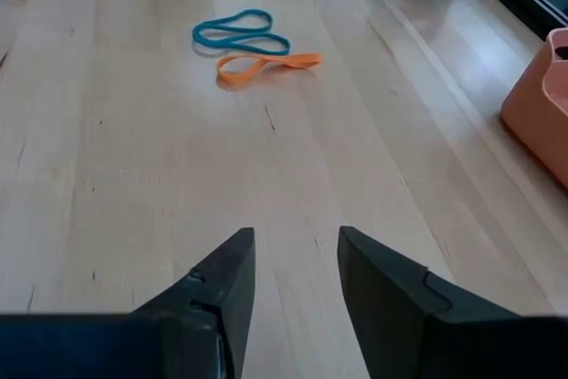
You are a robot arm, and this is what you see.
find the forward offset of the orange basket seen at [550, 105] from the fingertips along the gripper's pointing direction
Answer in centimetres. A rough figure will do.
Approx. 13 centimetres.
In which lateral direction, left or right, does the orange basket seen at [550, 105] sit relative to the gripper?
I'd say right.
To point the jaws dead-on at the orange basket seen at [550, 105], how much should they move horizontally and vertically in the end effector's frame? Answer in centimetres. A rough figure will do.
Go 17 centimetres right and 3 centimetres up.
